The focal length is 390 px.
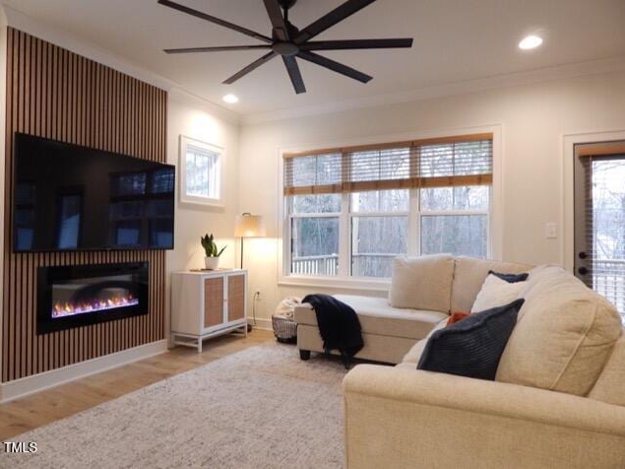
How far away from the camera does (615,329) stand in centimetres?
116

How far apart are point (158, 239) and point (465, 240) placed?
306 cm

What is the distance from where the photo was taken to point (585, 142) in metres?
3.52

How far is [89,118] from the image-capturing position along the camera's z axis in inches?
129

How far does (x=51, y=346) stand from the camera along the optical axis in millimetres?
2993

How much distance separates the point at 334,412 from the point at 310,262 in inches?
96.5

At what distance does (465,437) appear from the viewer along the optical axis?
115 cm

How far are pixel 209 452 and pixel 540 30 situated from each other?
3.56 metres

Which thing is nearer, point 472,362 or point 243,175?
point 472,362

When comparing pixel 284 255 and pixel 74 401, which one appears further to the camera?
pixel 284 255

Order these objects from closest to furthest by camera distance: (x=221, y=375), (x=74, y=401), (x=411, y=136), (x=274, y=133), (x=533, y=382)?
(x=533, y=382) < (x=74, y=401) < (x=221, y=375) < (x=411, y=136) < (x=274, y=133)

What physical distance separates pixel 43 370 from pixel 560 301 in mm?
3358

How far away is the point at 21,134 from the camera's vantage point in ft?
9.05

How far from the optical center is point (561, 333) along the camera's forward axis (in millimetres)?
1177

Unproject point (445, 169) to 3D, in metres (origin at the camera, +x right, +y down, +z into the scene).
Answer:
(1.37, -0.66, 4.05)

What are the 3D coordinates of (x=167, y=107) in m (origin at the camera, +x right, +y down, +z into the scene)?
(-1.50, -1.31, 4.08)

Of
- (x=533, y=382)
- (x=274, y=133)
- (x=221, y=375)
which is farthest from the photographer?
(x=274, y=133)

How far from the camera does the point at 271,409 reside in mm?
2571

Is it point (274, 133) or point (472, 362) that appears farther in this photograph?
point (274, 133)

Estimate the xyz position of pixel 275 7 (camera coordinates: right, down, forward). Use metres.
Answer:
(-0.19, -1.15, 2.00)

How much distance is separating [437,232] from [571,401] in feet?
10.3

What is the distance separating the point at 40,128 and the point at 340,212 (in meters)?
2.94

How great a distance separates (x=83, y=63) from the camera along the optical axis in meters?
3.22
